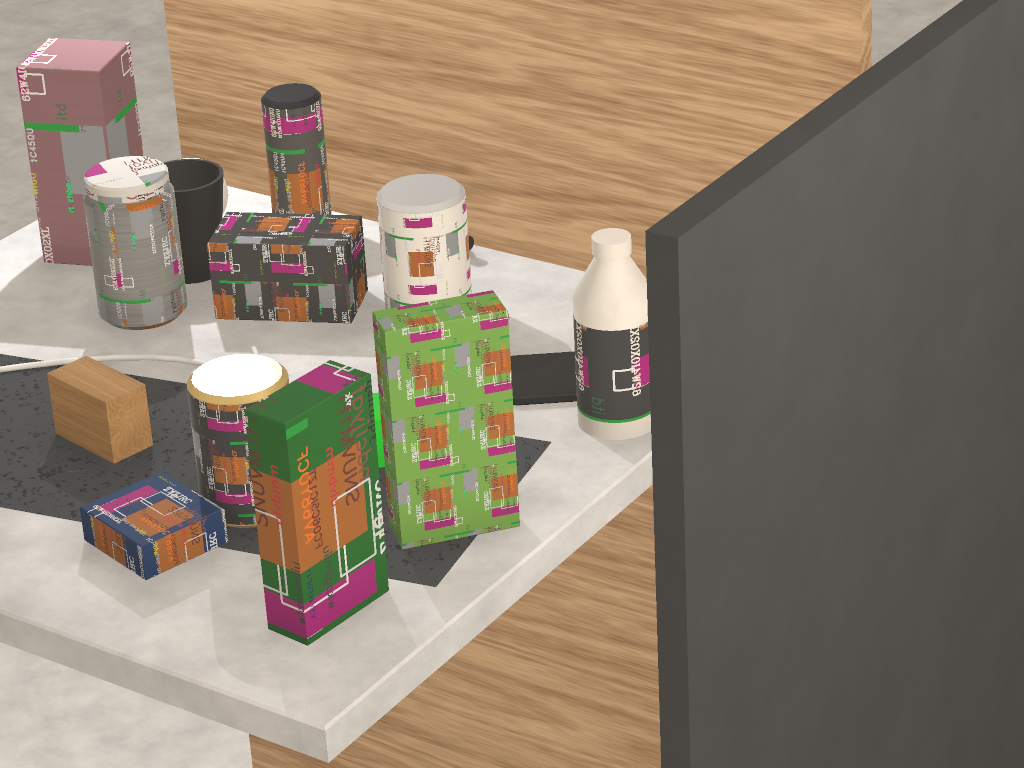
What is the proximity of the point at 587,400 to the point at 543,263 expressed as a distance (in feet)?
1.03

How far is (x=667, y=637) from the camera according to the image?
154.9 cm

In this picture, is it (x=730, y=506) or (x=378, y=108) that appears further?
(x=378, y=108)

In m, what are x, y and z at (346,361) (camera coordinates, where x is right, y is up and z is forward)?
(-0.136, 0.018, 2.227)

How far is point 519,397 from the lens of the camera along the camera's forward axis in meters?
2.14

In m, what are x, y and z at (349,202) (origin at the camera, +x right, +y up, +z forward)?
(-0.154, 0.173, 2.582)

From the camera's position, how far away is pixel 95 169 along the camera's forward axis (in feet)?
7.45

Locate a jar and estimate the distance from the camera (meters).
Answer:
(134,242), 2.253 meters

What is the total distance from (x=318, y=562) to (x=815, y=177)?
486 mm

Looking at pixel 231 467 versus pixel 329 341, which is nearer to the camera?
pixel 231 467

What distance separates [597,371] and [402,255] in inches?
10.16

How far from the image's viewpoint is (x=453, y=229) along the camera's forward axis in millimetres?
2243

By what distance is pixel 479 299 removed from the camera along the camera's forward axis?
6.285 feet

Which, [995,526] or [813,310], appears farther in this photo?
[995,526]

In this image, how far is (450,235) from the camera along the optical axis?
2.24 metres

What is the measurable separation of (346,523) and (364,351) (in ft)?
1.33

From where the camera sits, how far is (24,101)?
7.715ft

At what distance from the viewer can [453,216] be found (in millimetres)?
2238

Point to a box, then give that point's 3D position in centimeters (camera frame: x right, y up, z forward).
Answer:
(75, 131), at (-37.8, 21.9, 235.3)
